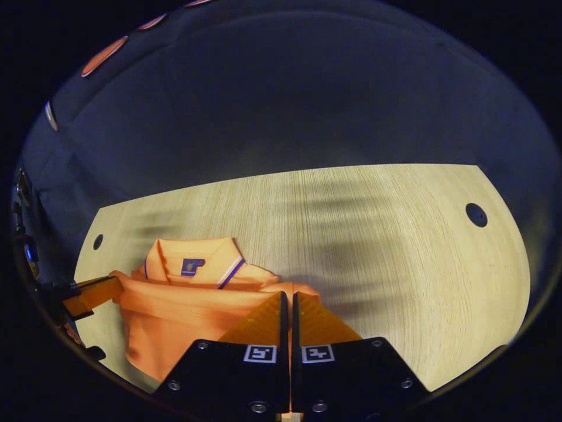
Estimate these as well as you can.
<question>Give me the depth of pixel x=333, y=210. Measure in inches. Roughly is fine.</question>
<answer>10 in</answer>
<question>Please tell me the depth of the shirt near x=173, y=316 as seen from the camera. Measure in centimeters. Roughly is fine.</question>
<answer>17 cm</answer>
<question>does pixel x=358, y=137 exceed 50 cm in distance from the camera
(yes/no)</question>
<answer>No</answer>
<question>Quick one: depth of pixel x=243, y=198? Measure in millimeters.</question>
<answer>301 mm</answer>
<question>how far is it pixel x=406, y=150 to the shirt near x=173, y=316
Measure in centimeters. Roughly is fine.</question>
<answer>45 cm</answer>
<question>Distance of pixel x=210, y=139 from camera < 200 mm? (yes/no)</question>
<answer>No</answer>
